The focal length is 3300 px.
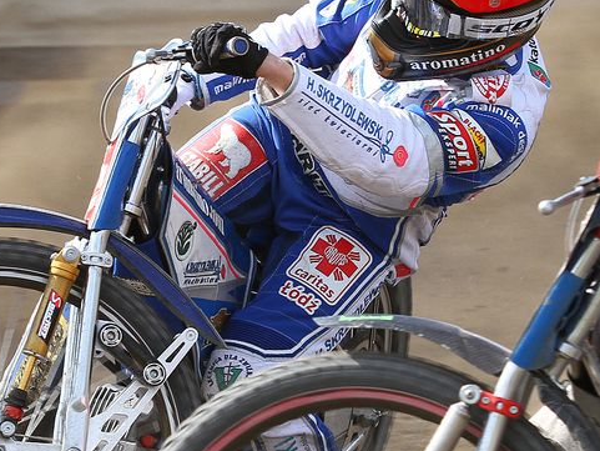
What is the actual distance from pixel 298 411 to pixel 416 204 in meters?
2.28

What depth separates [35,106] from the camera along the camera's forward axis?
59.5 ft

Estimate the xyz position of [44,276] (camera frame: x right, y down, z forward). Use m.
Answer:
(-0.63, 0.13, 8.10)

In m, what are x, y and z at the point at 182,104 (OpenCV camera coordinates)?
(-0.29, -0.30, 8.30)

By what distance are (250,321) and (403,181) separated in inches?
26.7

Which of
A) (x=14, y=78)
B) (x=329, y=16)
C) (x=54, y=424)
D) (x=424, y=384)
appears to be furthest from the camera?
(x=14, y=78)

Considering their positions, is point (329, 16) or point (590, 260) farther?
point (329, 16)

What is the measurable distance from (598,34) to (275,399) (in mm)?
13560

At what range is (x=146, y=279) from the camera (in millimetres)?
8146

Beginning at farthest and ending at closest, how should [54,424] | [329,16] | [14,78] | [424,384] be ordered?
[14,78] > [329,16] > [54,424] > [424,384]

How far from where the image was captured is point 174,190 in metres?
8.59

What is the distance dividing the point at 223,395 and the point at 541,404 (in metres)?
0.67

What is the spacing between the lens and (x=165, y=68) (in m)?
8.24

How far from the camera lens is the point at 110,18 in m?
19.7

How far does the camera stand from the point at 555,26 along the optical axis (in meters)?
19.6

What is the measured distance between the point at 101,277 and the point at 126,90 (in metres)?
0.61

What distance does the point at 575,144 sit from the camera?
17.8 meters

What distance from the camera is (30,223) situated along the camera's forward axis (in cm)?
804

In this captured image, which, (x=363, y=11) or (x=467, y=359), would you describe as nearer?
(x=467, y=359)

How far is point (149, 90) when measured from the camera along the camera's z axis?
8.20 metres

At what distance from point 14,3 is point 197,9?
1103mm

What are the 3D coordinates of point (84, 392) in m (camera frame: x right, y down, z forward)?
(-0.51, 0.40, 7.86)
